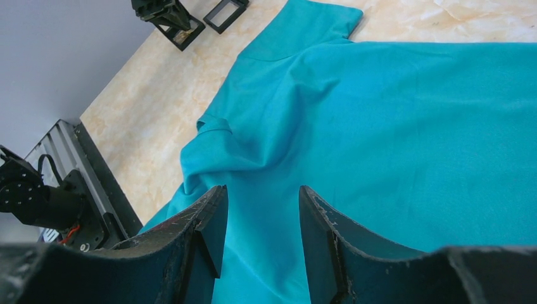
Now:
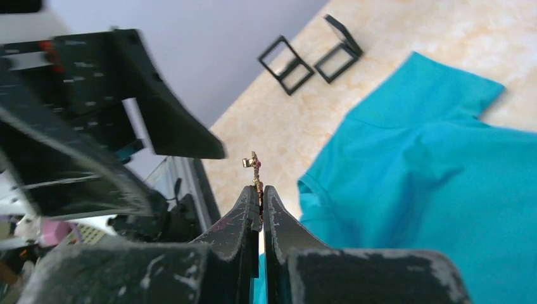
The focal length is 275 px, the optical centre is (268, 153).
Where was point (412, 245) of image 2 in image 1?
[308, 152]
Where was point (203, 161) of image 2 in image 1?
[91, 134]
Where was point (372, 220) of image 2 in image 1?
[268, 131]
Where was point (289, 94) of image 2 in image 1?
[181, 50]
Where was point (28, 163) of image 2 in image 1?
out of view
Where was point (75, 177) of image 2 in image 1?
out of view
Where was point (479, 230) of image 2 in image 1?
[356, 123]
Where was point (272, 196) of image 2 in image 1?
on the gripper
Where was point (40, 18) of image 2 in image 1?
out of view
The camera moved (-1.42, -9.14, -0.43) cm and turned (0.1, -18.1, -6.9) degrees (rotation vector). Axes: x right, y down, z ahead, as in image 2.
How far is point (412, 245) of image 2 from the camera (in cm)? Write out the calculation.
Match in image 1: (308, 152)
Lens distortion: small
Without the rotation = (308, 152) rotated by (-0.1, 18.1, 6.9) degrees = (404, 163)
Disparity in y = 163 - 245 = -82 px
Pixels from centre = 163 - 153 = 10 px
Depth = (focal length × move down - pixels from centre × move ahead) / disparity = (275 × (-9.14) - 10 × (-0.43)) / (-82) = (-2513.5 - (-4.3)) / (-82) = -2509.2 / (-82) = 30.6 cm
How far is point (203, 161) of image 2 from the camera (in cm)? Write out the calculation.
Match in image 1: (91, 134)
Lens distortion: small
Without the rotation = (91, 134) rotated by (-0.1, 18.1, 6.9) degrees = (199, 123)
Disparity in y = 123 - 161 = -38 px
Pixels from centre = 123 - 153 = -30 px
Depth = (focal length × move down - pixels from centre × move ahead) / disparity = (275 × (-9.14) - (-30) × (-0.43)) / (-38) = (-2513.5 - 12.9) / (-38) = -2526.4 / (-38) = 66.5 cm
